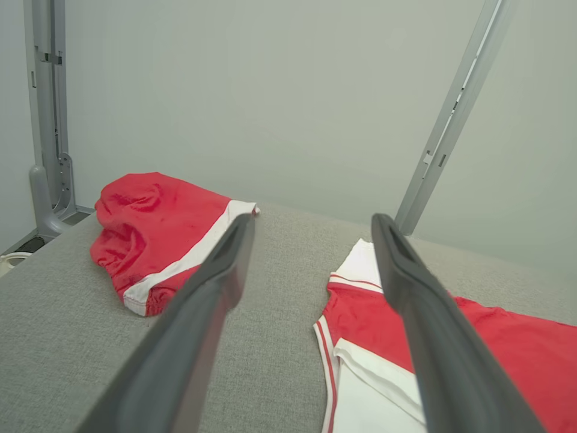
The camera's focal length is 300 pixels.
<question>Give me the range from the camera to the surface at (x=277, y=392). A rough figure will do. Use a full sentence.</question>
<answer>The depth of the surface at (x=277, y=392) is 25 cm.</answer>
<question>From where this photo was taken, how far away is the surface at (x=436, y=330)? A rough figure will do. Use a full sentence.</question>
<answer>Relative to the camera, the surface at (x=436, y=330) sits at a depth of 6 cm.</answer>
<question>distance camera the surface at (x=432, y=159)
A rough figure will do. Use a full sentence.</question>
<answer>The surface at (x=432, y=159) appears at a camera distance of 80 cm.</answer>
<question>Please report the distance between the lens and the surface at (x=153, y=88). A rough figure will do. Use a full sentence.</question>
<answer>The range from the camera to the surface at (x=153, y=88) is 75 cm.</answer>
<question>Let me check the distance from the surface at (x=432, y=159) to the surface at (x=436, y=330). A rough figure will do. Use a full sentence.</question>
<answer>From the surface at (x=432, y=159) to the surface at (x=436, y=330) it is 84 cm.</answer>
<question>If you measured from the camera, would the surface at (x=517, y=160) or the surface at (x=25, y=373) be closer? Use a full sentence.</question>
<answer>Of the surface at (x=25, y=373) and the surface at (x=517, y=160), the one nearer the lens is the surface at (x=25, y=373).</answer>
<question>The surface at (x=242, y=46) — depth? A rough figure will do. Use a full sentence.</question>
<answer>From where the picture was taken, the surface at (x=242, y=46) is about 70 cm away.</answer>
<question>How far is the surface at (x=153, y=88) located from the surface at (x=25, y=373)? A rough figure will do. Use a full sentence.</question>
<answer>Measured in 3D, the distance from the surface at (x=153, y=88) to the surface at (x=25, y=373) is 71 cm.</answer>
